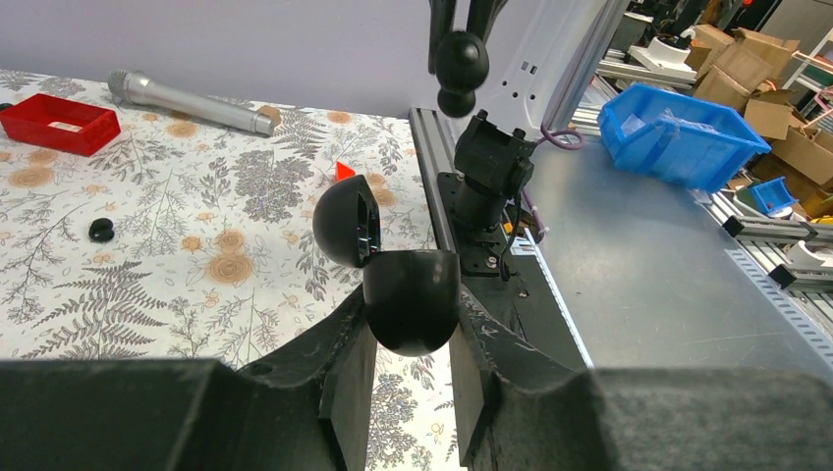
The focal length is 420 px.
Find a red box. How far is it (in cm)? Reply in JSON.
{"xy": [44, 110], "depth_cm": 54.1}
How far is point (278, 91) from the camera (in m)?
0.724
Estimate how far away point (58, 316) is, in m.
0.365
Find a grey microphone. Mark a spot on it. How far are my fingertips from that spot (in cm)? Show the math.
Where the fingertips would meet: at (412, 293), depth: about 14.9 cm
Grey microphone: at (131, 85), depth: about 59.0 cm
Forward = object depth - fingertip depth = 59.0 - 14.9 = 44.1 cm
Right of the fingertips: about -40.4 cm
Down from the fingertips: about -23.7 cm
Straight-line distance = sqrt(forward^2 + right^2 + down^2) = sqrt(44.1^2 + (-40.4)^2 + (-23.7)^2) = 64.3 cm
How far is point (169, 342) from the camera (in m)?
0.370
